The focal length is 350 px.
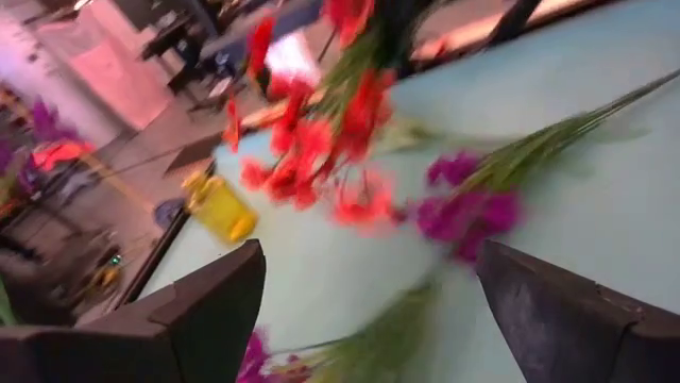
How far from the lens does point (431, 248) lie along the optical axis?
0.997 ft

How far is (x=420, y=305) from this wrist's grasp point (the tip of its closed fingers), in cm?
16.0

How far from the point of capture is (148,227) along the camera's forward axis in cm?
270.2

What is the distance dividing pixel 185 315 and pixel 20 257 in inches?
154.67

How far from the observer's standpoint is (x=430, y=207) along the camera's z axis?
0.968 ft

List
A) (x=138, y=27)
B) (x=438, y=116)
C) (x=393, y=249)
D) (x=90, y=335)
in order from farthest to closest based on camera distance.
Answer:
1. (x=138, y=27)
2. (x=438, y=116)
3. (x=393, y=249)
4. (x=90, y=335)

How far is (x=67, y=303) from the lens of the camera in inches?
93.31

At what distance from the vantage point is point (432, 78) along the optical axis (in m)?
0.51

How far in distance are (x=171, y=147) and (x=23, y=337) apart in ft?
13.96

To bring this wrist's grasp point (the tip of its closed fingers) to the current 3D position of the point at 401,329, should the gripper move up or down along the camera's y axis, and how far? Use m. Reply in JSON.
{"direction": "down", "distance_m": 0.076}

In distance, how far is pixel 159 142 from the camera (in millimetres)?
4184

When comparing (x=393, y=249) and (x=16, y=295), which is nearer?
(x=393, y=249)

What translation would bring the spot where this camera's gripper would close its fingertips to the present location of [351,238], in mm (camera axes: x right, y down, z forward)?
(-2, 27, 249)

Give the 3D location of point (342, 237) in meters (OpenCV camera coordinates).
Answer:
(0.000, 0.046, 0.366)

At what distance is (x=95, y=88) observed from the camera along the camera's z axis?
4.46 metres

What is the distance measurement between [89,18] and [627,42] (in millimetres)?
5472

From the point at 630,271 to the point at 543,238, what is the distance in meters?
0.06

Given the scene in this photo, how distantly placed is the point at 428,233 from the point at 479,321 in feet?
0.27

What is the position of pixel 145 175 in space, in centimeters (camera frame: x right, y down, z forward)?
(-209.1, -20.8, 360.8)

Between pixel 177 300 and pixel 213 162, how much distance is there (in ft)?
2.06

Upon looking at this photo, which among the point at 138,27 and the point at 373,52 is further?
the point at 138,27

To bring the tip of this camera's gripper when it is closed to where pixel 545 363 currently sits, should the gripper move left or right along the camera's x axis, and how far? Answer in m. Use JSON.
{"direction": "right", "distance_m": 0.036}

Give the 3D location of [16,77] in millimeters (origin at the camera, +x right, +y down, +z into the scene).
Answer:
(-3938, -1416, 4111)

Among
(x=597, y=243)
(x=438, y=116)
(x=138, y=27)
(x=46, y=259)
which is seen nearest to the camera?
(x=597, y=243)

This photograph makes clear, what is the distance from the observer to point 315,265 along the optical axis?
35.6 cm

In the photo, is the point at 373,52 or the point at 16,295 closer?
the point at 373,52

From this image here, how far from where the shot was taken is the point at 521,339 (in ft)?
0.28
